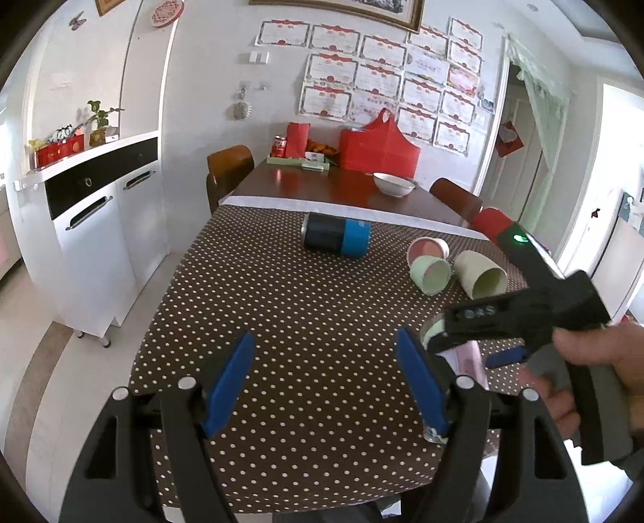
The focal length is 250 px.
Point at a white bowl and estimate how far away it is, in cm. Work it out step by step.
Pixel: (394, 186)
Edge pixels: (373, 180), (411, 191)
Size in pixels = √((411 - 373)² + (191 - 180)²) = 40 px
True size ≈ 15.3 cm
Distance = focal length × true size / size in pixels = 250 × 15.3 / 40 = 95.6 cm
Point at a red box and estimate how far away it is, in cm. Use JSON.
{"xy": [378, 147], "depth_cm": 115.1}
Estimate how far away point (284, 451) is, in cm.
16.9
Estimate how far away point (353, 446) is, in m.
0.182
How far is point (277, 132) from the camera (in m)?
1.250
